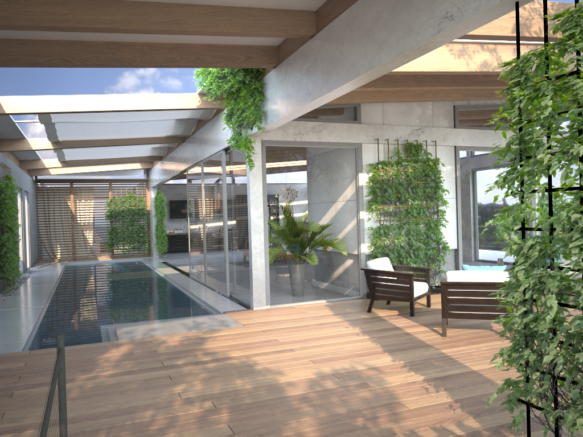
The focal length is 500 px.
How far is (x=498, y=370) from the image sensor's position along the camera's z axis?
3.04 m

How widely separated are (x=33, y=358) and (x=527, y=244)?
4987 millimetres

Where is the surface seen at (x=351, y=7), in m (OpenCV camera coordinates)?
(0.56, -1.98, 4.74)

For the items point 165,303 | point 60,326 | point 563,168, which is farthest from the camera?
point 165,303

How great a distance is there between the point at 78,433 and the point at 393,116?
7.12 m

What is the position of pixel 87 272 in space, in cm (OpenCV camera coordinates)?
(-621, 164, 1537)

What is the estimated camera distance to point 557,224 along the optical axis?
2740mm

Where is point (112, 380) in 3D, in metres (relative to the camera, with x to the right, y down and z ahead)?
(-1.62, 1.47, 4.57)

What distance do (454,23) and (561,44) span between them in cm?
90

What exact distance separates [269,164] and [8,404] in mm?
5009

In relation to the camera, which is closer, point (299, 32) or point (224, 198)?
point (299, 32)

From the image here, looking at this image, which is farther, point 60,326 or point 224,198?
point 224,198

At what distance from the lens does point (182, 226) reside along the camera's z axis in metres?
22.5

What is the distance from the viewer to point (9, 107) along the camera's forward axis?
775cm

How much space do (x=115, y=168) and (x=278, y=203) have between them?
12337mm

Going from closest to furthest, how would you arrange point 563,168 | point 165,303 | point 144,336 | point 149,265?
point 563,168 < point 144,336 < point 165,303 < point 149,265

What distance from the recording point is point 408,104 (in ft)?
29.5

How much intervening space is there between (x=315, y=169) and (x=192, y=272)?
5.38 metres

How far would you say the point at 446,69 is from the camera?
6.52 metres

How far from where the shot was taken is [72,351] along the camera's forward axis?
565cm

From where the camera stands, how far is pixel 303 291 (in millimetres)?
8241

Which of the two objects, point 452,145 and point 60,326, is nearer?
point 60,326

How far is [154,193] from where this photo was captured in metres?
19.6
